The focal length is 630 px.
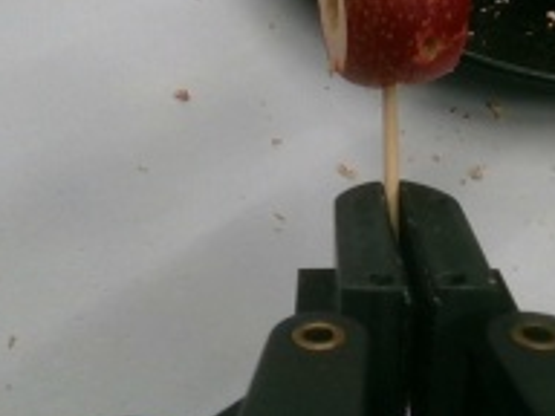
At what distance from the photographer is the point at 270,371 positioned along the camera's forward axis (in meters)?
0.066

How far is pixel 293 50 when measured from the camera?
0.205 meters

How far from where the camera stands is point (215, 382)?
14.0cm

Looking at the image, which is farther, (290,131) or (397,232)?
(290,131)

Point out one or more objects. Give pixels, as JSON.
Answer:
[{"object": "thin wooden skewer", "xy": [391, 154]}]

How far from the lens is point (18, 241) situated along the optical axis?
15.9cm

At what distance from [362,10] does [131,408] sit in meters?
0.098

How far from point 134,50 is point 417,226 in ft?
0.456

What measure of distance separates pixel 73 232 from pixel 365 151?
0.082 metres

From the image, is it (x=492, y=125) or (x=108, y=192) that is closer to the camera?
(x=108, y=192)

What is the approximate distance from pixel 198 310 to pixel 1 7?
0.127m

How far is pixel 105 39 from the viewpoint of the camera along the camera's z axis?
202 mm

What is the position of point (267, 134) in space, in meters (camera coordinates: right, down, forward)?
(-0.003, -0.021, 0.183)

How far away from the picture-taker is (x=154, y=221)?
16.4 centimetres

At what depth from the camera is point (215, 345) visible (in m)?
0.145

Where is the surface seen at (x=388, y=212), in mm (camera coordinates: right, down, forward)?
(17, 1, 97)

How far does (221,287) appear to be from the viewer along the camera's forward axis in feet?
0.505

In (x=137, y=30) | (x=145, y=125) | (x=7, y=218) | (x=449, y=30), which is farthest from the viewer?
(x=137, y=30)
